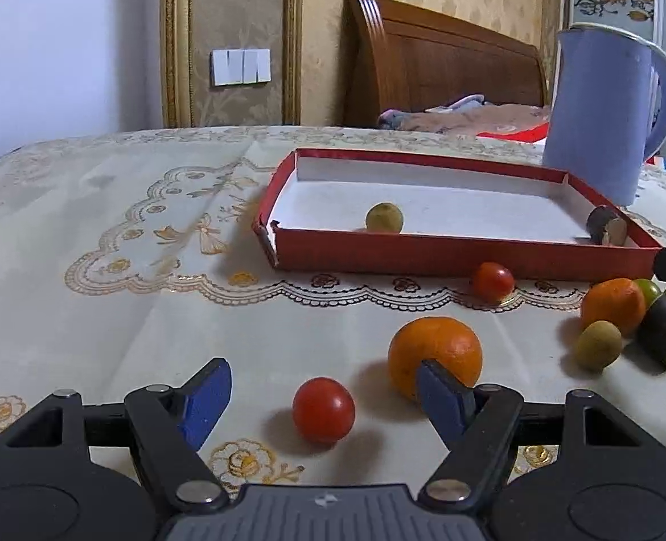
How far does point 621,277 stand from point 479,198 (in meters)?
0.176

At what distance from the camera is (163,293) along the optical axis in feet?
0.829

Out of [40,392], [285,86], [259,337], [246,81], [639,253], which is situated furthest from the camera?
[285,86]

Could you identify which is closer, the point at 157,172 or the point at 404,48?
the point at 157,172

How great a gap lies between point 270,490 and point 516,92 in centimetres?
244.8

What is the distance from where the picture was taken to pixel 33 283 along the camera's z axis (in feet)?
0.825

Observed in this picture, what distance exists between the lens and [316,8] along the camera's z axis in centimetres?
111.3

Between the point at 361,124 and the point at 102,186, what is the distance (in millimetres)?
1029

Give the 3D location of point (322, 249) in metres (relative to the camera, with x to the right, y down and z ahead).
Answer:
(-0.007, -0.014, 0.271)

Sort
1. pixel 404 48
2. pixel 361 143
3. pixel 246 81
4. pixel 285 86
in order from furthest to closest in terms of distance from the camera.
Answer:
pixel 404 48 → pixel 285 86 → pixel 246 81 → pixel 361 143

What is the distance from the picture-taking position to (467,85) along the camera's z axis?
165.7 cm

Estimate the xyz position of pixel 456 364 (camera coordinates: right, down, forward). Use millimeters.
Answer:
(53, 40, 175)

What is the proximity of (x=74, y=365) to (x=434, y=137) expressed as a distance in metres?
0.662

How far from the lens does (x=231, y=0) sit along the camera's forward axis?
88.1 cm

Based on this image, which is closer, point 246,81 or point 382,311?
point 382,311

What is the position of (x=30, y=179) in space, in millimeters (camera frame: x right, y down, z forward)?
(-407, -122, 460)

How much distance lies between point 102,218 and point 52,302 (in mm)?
139

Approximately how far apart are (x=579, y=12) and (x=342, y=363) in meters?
4.073

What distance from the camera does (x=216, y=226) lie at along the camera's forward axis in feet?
1.088

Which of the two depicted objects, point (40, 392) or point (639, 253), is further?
point (639, 253)

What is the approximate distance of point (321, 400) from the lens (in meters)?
0.160

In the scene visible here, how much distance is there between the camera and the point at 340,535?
0.171 ft

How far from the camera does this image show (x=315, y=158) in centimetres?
43.1
